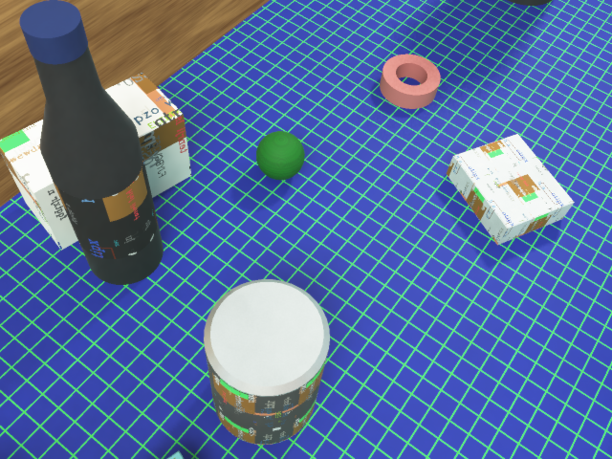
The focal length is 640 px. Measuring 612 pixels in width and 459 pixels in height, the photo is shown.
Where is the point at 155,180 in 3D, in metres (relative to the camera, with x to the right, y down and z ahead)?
(-0.127, -0.041, 0.536)

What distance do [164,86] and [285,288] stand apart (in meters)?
0.322

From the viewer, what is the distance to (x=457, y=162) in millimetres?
563

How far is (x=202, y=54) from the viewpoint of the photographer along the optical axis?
0.653 meters

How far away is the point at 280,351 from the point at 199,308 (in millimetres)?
149

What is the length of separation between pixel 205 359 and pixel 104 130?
0.188 m

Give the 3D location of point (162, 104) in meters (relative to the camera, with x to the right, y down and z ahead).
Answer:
(-0.114, -0.099, 0.505)

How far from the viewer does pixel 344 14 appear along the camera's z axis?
70.4 cm

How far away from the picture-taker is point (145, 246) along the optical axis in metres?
0.477

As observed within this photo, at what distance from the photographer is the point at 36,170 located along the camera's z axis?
0.461m

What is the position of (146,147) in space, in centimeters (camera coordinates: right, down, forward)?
(-12.5, -6.4, 50.0)

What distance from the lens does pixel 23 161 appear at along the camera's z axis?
46.5cm

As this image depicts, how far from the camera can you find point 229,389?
0.362m

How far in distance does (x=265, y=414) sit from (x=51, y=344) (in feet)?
0.621

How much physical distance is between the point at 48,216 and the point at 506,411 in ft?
1.215

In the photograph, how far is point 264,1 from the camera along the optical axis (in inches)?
52.31

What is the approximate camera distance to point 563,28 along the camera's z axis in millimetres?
719
